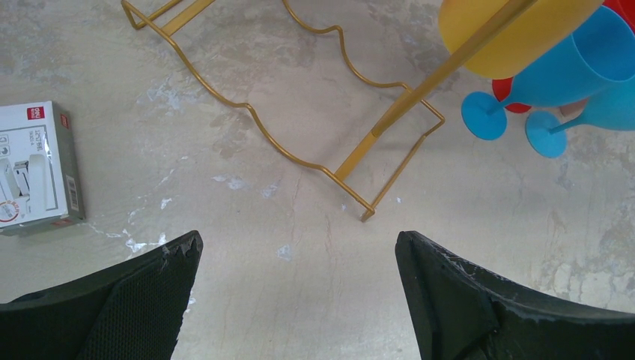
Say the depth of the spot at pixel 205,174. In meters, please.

0.344

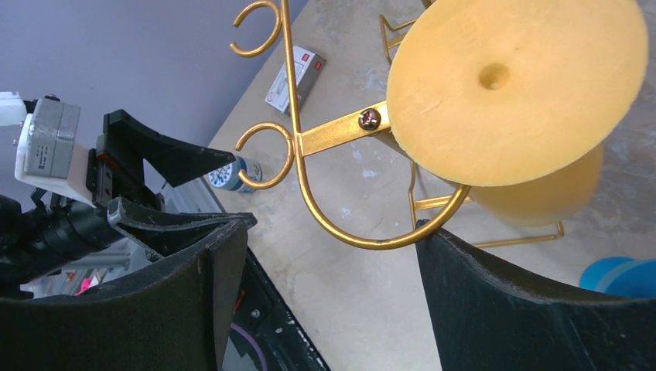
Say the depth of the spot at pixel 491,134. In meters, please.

0.104

